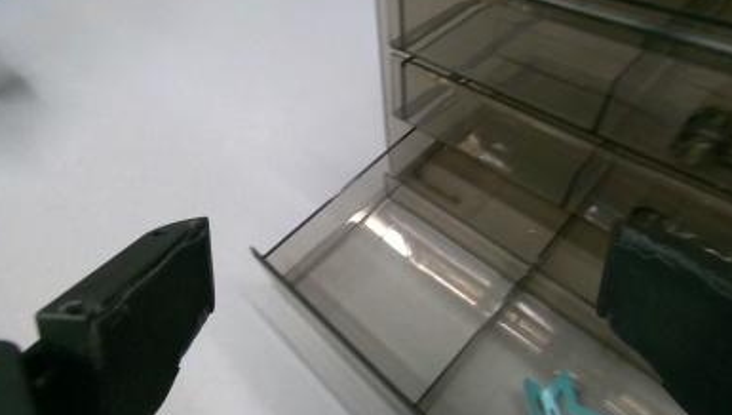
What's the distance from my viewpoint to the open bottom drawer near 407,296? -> Along the camera's viewing axis, the open bottom drawer near 407,296 is 16.9 centimetres out.
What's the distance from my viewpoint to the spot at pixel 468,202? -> Along the camera's viewing axis, the spot at pixel 468,202 is 19.4 centimetres out.
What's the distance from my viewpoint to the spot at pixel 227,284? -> Along the camera's viewing axis, the spot at pixel 227,284 is 17.9 centimetres out.
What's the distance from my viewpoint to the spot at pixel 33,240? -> Along the camera's viewing axis, the spot at pixel 33,240 is 20.8 centimetres out.
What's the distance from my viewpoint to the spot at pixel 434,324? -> Along the camera's viewing axis, the spot at pixel 434,324 is 16.1 centimetres out.
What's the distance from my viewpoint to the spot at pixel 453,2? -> Along the camera's viewing axis, the spot at pixel 453,2 is 12.6 centimetres out.
